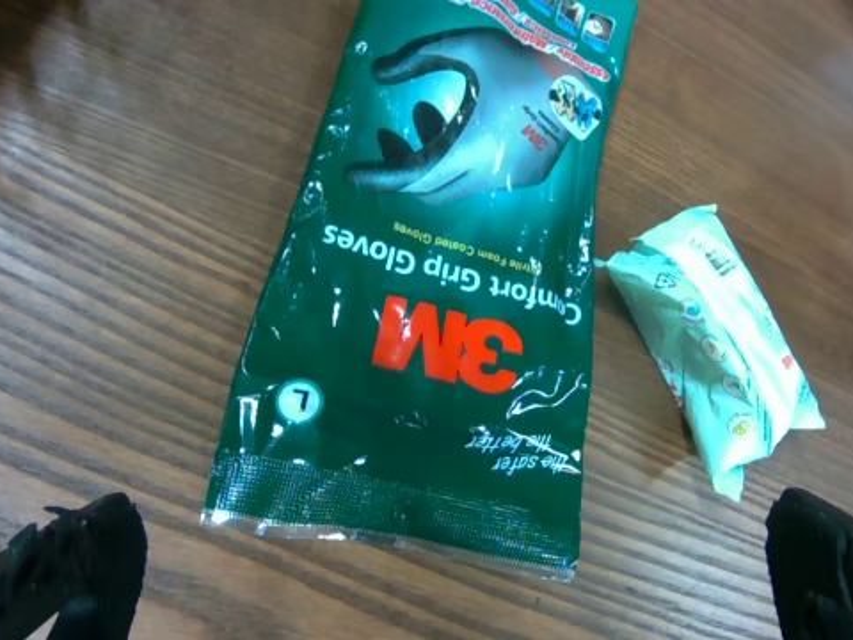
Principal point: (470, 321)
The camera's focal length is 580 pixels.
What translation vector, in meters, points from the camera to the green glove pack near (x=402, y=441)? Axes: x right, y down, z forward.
[-0.024, 0.044, 0.212]
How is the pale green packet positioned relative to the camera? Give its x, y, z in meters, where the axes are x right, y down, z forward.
[0.094, -0.019, 0.253]
